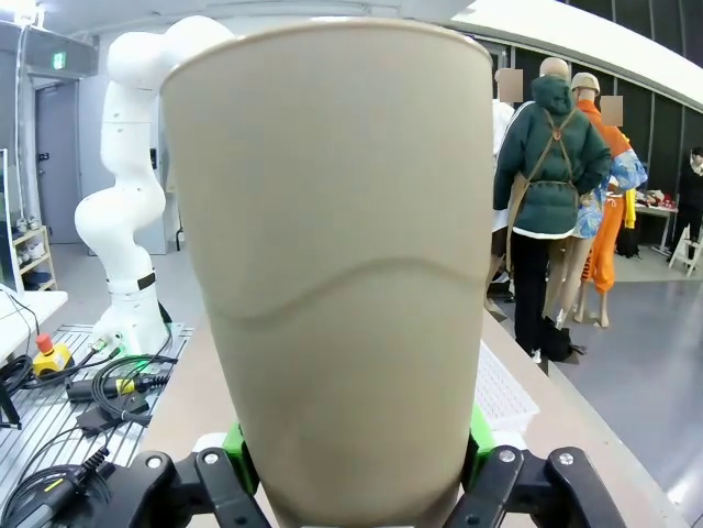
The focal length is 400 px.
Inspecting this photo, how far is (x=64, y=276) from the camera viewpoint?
3076mm

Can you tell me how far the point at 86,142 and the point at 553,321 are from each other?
474.4 centimetres

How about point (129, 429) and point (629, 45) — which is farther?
point (629, 45)

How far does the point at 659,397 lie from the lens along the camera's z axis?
1.71m

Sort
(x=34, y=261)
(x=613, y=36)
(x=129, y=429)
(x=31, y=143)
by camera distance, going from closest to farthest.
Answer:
1. (x=129, y=429)
2. (x=34, y=261)
3. (x=31, y=143)
4. (x=613, y=36)

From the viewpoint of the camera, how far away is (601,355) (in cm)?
215.3

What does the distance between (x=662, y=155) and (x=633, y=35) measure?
1.83 meters

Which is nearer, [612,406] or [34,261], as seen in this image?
[612,406]

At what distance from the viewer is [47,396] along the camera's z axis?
652 mm

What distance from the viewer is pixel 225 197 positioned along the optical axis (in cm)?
6.7

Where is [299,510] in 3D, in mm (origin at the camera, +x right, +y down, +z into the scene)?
(-15, 63, 97)

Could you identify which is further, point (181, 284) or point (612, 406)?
point (181, 284)

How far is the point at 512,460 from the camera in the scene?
92 mm

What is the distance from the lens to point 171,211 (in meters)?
3.77

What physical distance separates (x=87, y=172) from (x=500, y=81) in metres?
4.21

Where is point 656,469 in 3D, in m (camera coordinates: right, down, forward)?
(1.340, 0.831, 1.255)

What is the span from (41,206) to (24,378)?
453.9cm

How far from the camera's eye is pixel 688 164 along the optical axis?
4201 mm

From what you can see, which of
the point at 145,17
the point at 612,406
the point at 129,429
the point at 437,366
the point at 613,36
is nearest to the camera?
the point at 437,366

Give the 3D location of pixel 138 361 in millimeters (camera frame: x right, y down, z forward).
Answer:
(-474, 176, 778)

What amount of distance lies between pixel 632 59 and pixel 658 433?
4.54 m

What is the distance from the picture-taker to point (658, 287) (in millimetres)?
3261

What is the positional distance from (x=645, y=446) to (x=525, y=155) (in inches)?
58.90
